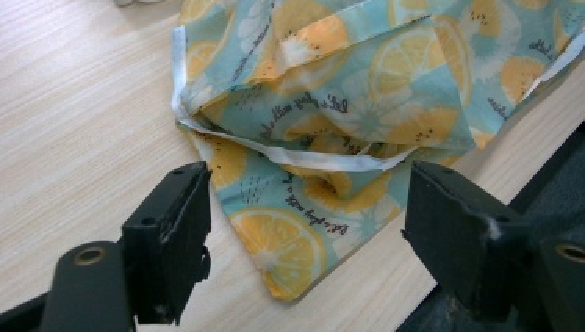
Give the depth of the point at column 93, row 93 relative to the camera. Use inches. 7.9 in from the camera.
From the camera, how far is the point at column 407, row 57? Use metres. It's about 0.123 m away.
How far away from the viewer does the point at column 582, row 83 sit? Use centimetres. Looks like 22.3 cm.
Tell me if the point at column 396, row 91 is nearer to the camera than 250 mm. yes
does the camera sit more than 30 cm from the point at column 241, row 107 no
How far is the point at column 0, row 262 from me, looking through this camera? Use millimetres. Somewhere near 155 mm.
